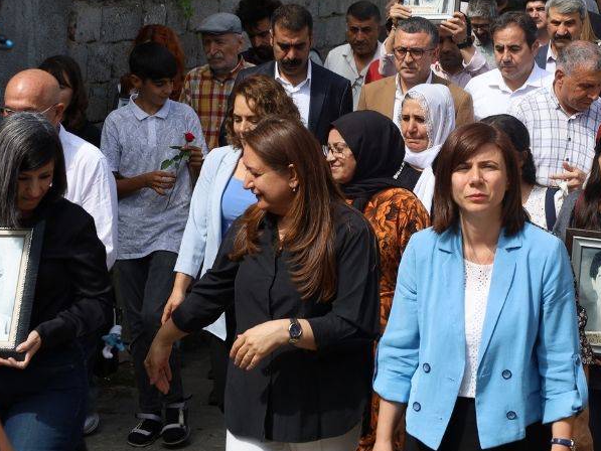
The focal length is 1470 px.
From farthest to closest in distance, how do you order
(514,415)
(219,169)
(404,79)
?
(404,79) → (219,169) → (514,415)

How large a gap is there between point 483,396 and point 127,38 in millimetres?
6163

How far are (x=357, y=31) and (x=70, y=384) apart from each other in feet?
17.2

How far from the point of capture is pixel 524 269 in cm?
453

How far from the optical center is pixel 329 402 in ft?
16.2

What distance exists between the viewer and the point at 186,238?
6.32 meters

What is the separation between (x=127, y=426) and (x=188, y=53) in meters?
3.72

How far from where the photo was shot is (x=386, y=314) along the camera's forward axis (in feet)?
18.0

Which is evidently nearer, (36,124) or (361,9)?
(36,124)

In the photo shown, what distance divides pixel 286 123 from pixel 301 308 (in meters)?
0.64

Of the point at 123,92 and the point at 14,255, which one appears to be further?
the point at 123,92

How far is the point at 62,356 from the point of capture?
16.5ft

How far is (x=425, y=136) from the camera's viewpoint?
6817 millimetres

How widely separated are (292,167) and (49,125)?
2.79ft

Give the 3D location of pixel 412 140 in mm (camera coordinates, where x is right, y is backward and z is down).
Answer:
(520, -6828, -396)

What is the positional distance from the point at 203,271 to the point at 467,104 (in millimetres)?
2226

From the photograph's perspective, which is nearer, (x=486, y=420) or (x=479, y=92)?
(x=486, y=420)

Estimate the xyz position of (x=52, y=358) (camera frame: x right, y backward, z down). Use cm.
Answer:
(-83, -500, 45)

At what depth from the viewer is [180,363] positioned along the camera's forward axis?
28.4 feet

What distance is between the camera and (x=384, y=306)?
216 inches

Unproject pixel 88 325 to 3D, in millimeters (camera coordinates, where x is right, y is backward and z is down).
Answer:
(-716, -5008, 337)

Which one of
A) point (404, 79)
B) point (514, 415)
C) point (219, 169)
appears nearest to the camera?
point (514, 415)

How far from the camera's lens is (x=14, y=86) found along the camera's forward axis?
6.23 meters
